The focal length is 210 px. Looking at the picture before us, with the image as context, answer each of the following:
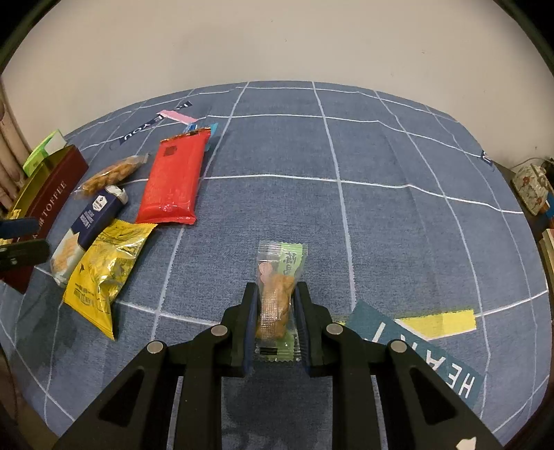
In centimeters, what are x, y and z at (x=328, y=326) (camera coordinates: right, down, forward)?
(2.1, 3.7, 7.9)

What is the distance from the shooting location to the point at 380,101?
0.952ft

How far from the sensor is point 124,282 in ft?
0.400

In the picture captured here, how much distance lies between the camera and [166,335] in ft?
0.367

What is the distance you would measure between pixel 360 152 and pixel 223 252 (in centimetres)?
17.0

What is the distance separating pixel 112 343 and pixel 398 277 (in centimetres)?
20.9

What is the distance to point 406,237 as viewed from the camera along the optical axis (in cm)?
14.5

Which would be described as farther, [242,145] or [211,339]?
[242,145]

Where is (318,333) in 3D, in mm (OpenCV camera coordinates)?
(17, 39, 77)

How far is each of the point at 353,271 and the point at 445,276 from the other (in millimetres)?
81

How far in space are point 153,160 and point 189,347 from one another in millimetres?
222

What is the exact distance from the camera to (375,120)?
245 millimetres

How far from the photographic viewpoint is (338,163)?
192 mm

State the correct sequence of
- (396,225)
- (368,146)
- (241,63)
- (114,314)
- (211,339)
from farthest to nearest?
(241,63) > (368,146) > (396,225) > (114,314) > (211,339)

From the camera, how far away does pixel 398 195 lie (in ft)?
0.553

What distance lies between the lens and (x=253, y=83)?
1.088 feet

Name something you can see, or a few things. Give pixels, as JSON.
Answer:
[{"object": "small clear snack packet", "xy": [279, 298]}]

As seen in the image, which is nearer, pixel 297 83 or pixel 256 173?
pixel 256 173
